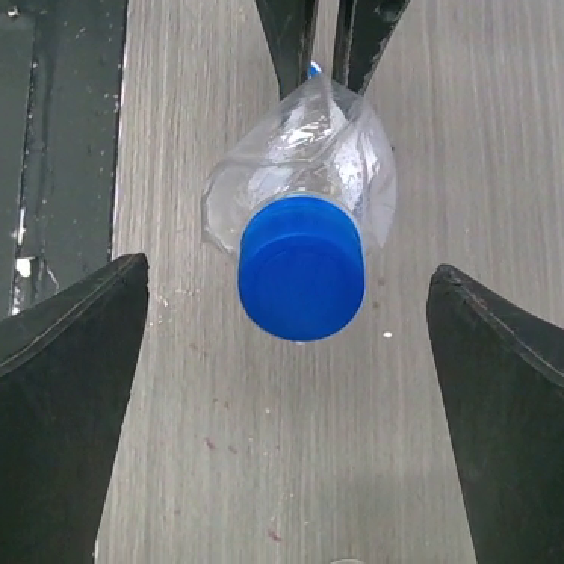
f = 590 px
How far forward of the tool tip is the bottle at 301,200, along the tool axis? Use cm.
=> 0.8 cm
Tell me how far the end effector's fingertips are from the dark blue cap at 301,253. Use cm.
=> 1.9 cm
